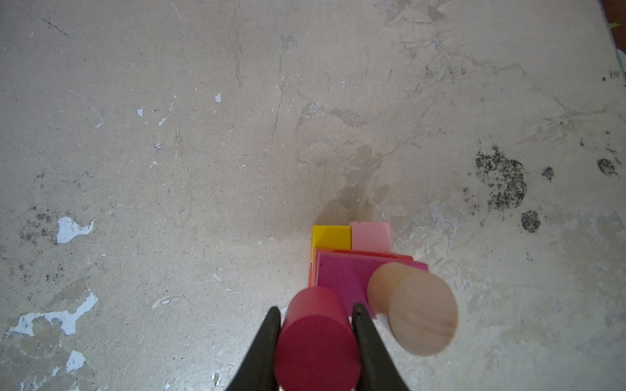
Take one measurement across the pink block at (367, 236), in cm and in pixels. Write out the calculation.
Physical size ≈ 2.9 cm
Edge pixels: (351, 236), (390, 237)
Size in the image = √((390 - 351)² + (237 - 236)²) = 39 px
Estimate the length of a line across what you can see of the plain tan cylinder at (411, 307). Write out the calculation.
Physical size ≈ 2.8 cm
Edge pixels: (389, 325), (445, 282)
Size in the image = √((445 - 389)² + (325 - 282)²) = 71 px
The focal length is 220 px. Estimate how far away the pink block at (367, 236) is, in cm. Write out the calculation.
Depth = focal length × physical size / size in the image = 220 × 2.9 / 39 = 16.4 cm
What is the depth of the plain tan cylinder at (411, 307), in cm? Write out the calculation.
Depth = focal length × physical size / size in the image = 220 × 2.8 / 71 = 8.7 cm
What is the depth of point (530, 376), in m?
0.18
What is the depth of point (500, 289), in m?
0.19
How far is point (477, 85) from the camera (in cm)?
21.9
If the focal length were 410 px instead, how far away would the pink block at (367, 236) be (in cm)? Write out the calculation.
Depth = focal length × physical size / size in the image = 410 × 2.9 / 39 = 30.5 cm
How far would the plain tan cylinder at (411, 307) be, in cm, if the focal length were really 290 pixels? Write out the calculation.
Depth = focal length × physical size / size in the image = 290 × 2.8 / 71 = 11.4 cm
